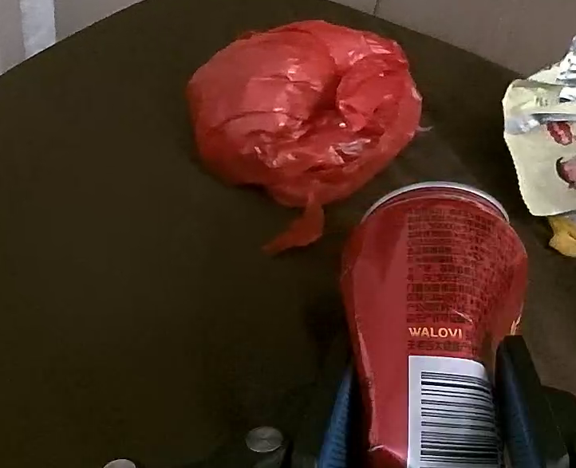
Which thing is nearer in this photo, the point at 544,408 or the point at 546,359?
the point at 544,408

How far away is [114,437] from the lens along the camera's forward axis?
14.6cm

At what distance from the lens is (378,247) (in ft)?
0.386

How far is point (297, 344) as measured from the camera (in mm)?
178

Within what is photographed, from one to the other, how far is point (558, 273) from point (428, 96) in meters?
0.155

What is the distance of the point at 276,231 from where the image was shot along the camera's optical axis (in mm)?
214

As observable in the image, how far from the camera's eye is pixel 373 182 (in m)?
0.241

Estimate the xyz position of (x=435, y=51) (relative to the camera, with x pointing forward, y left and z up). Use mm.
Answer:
(362, -113, 148)

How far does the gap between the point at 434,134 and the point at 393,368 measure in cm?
21.4

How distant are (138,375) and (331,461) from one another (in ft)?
0.333

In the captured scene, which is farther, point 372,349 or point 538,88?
point 538,88

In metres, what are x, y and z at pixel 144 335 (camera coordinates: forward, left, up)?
(0.173, 0.054, -0.036)

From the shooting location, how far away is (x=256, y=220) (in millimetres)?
216

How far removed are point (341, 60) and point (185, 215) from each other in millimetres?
94

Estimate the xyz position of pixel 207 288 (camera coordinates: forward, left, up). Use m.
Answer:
(0.190, 0.032, -0.021)

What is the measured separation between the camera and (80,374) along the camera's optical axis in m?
0.160

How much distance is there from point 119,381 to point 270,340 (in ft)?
0.191

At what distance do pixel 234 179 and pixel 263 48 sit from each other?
0.195 ft

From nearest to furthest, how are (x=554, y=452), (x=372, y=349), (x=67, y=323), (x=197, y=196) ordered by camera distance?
(x=554, y=452)
(x=372, y=349)
(x=67, y=323)
(x=197, y=196)

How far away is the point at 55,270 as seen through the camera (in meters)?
0.187

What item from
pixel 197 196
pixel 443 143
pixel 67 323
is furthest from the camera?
pixel 443 143

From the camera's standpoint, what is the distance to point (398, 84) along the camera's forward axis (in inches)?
7.59

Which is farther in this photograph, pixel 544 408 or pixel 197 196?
pixel 197 196
